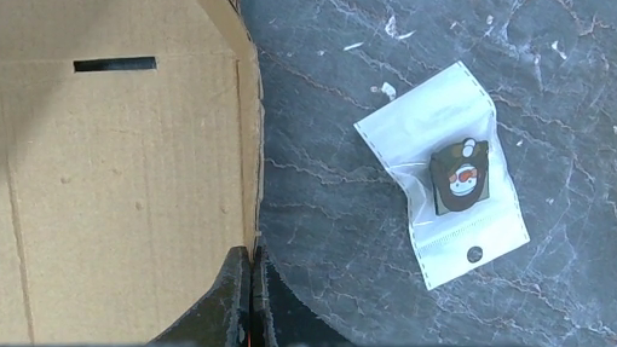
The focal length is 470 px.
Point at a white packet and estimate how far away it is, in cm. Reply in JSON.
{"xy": [449, 110], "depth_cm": 18.9}
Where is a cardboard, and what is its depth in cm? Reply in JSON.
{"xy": [75, 204], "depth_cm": 17.6}
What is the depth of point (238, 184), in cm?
17.9
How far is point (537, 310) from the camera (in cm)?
21.5
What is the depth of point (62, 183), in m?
0.174
